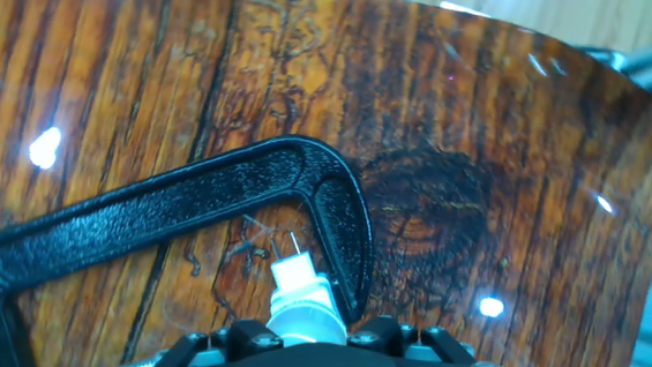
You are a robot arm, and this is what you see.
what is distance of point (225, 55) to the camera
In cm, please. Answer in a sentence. Along the camera's viewing axis, point (225, 55) is 37.3 cm out.
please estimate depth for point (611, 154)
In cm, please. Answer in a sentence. Point (611, 154) is at a depth of 36.5 cm.
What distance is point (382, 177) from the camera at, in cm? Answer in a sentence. The distance between the camera and point (382, 177) comes out to 37.5 cm.
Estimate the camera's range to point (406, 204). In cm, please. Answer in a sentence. From the look of it, point (406, 204) is 37.6 cm from the camera.
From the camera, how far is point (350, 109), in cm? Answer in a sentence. The depth of point (350, 109) is 37.4 cm.
